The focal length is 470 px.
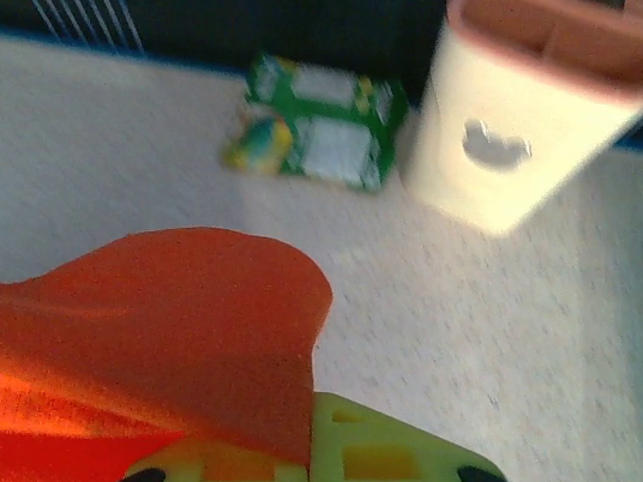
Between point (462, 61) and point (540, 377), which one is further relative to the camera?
point (540, 377)

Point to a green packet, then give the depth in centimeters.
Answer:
(319, 131), 45.9 centimeters

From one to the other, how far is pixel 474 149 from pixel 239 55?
0.29 metres

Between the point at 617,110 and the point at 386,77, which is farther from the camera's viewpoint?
the point at 386,77

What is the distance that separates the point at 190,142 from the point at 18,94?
0.685 feet

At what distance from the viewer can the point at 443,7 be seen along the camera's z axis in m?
0.41

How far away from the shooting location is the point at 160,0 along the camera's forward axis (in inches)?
18.30

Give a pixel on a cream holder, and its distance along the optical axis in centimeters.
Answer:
(529, 95), 28.5 centimeters

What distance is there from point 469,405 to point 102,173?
15.99 inches

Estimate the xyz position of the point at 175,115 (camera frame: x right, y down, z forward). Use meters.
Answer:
(-0.155, -0.133, 0.493)

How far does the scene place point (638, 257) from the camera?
441 mm

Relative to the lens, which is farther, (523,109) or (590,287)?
(590,287)

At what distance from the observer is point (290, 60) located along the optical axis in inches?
19.54

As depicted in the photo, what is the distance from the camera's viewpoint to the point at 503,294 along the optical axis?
425mm

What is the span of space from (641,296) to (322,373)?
0.29m

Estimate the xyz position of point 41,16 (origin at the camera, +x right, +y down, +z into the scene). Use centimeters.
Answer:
(-32.0, -25.7, 51.9)

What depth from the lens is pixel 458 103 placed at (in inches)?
12.61

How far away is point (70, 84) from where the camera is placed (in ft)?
1.67

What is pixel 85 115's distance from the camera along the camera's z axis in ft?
1.61
